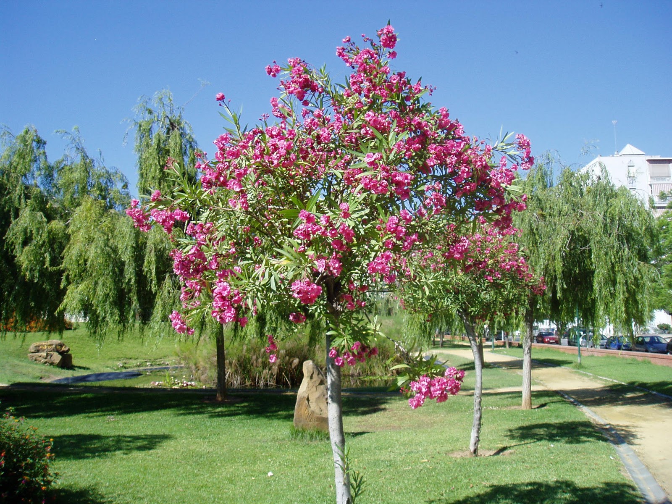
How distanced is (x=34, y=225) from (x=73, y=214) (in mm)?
1078

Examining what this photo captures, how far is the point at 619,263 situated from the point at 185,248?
1109cm

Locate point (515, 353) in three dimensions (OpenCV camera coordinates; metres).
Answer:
(12.89, 7.30, 35.03)

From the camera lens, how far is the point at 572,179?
41.5 ft

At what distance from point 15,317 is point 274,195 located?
37.7 ft

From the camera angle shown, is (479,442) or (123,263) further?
(123,263)

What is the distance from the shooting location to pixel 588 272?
12.0 metres

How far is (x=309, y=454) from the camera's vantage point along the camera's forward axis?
27.3ft

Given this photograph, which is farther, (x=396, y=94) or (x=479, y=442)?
(x=479, y=442)

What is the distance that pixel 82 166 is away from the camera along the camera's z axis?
13070 millimetres

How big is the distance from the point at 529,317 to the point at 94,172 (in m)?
12.3

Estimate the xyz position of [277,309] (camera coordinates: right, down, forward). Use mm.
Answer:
(-466, 456, 3869)

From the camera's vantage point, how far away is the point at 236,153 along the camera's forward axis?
145 inches

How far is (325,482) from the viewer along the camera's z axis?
21.8 feet

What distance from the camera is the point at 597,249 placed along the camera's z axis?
1149 centimetres

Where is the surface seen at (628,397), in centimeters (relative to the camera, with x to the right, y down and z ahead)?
(826, 410, 1373)

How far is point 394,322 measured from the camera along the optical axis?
2111 cm

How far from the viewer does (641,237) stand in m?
11.9

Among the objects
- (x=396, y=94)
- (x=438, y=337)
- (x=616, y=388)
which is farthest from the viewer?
(x=438, y=337)

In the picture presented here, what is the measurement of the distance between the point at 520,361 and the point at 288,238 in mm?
28931

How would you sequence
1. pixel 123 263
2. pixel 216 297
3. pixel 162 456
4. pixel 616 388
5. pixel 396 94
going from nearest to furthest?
pixel 216 297, pixel 396 94, pixel 162 456, pixel 123 263, pixel 616 388

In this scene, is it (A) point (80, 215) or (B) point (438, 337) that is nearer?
(A) point (80, 215)

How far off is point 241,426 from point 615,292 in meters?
9.14
